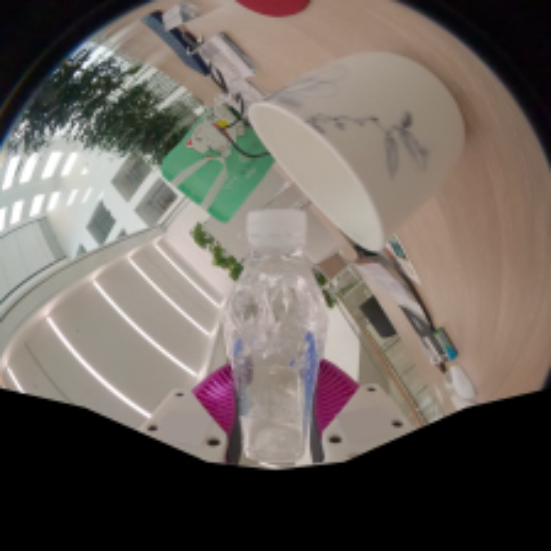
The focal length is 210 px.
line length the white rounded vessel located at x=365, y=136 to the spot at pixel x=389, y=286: 50.2 centimetres
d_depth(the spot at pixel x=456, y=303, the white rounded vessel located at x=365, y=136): 17.1 centimetres
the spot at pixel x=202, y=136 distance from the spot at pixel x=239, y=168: 13.4 centimetres
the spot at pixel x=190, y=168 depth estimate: 47.3 centimetres
